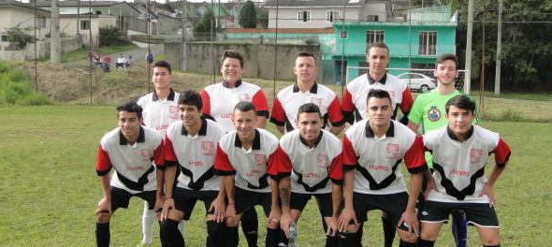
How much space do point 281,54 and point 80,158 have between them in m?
26.0

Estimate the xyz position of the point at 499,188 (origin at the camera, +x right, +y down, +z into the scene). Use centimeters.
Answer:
(358, 104, 886)

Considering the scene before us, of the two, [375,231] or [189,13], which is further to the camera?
[189,13]

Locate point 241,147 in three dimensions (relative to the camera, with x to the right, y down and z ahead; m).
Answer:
(-0.30, 0.21, 4.83)

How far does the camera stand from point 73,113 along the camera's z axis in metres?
20.8

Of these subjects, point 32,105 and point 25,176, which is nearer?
point 25,176

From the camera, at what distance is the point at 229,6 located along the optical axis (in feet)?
178

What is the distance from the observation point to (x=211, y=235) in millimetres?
4869

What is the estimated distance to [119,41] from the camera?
44.9 meters

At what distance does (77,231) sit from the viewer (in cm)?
616

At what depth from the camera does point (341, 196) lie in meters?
4.69

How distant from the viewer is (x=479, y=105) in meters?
21.8

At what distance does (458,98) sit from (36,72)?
27.2m

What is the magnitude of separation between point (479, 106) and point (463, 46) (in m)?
19.3

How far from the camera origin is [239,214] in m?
4.99

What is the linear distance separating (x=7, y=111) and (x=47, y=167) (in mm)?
12614

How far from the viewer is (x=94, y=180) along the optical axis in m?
9.21

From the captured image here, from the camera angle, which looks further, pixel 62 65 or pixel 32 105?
pixel 62 65

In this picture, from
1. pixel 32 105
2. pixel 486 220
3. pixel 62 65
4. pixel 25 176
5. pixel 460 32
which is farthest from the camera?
pixel 460 32

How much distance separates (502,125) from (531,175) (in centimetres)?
946

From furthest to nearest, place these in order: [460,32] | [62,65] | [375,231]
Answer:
[460,32] → [62,65] → [375,231]

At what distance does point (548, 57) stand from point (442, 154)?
39029mm

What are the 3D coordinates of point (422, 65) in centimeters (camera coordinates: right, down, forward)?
(949, -379, 3573)
